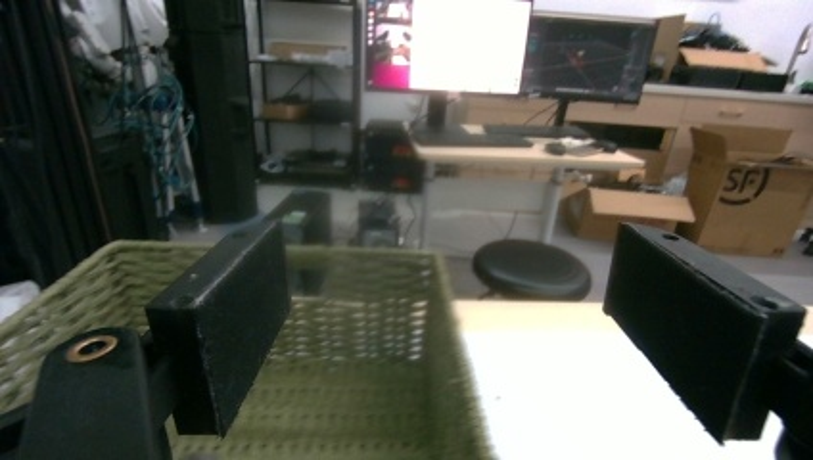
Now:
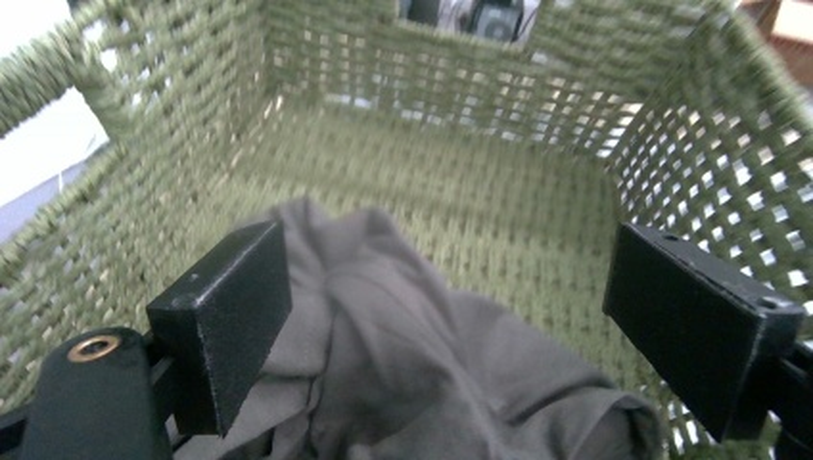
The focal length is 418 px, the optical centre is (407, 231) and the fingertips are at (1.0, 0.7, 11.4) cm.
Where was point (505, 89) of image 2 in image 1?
[323, 326]
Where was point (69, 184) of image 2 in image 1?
out of view
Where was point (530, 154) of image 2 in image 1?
[356, 370]
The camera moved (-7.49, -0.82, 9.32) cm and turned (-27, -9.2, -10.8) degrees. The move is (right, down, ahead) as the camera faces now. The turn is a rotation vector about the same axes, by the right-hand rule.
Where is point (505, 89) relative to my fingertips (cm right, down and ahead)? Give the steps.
Same point in image 1: (323, 326)
Lens distortion: small
Without the rotation = (323, 326) rotated by (27, 9.2, 10.8) degrees = (394, 115)
Parallax in x = 394 - 505 = -111 px
Pixels from centre = 394 - 407 = -13 px
Depth = (focal length * move right - pixels from centre * move ahead) / parallax = (418 * (-7.49) - (-13) * 9.32) / (-111) = (-3130.82 - (-121.16)) / (-111) = -3009.66 / (-111) = 27.1 cm
Right of the camera = (x - centre x) * depth / focal length = (505 - 407) * 27.1 / 418 = 6.4 cm
Down from the camera = (y - centre y) * depth / focal length = (89 - 231) * 27.1 / 418 = -9.2 cm
Offset = (right, down, depth) - fingertips = (6.4, -9.2, 27.1) - (1.0, 0.7, 11.4) = (5.4, -9.9, 15.7) cm
Between the fingers? no
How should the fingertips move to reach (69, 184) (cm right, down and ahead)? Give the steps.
Same point in image 1: out of view, so can't triangulate
Depth: about 15.5 cm
Right of the camera: about -12.7 cm
Down from the camera: about -1.7 cm
Offset = (right, down, depth) - fingertips = (-12.7, -1.7, 15.5) - (1.0, 0.7, 11.4) = (-13.7, -2.4, 4.1) cm
Between the fingers? no
